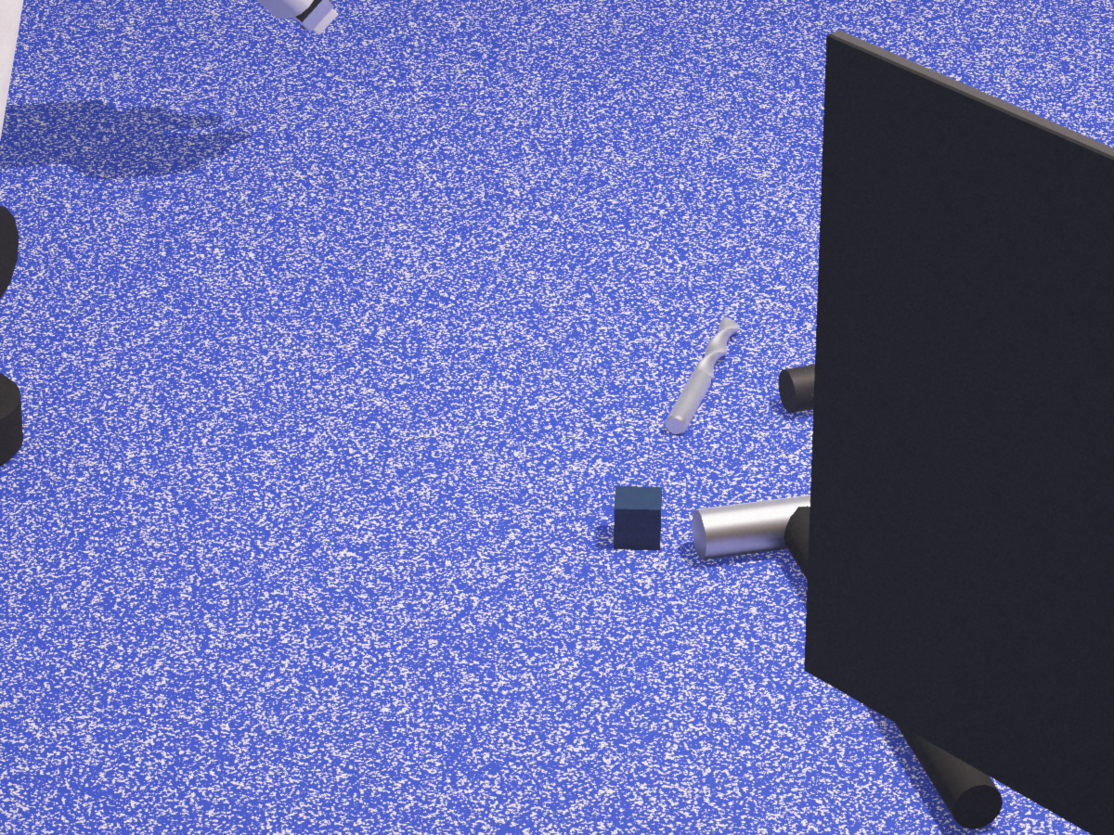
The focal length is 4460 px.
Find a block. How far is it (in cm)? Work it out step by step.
Location: (637, 518)
Edge pixels: (637, 486), (637, 549)
Span in the image = 549 − 486 = 63 px
Physical span ≈ 3.4 cm
Depth = focal length × physical span ÷ span in the image = 4460 × 3.4 ÷ 63 = 240.7 cm
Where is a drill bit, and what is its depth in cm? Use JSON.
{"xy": [700, 379], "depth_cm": 249.7}
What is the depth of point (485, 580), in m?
2.325
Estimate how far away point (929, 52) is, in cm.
293.1
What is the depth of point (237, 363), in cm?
253.9
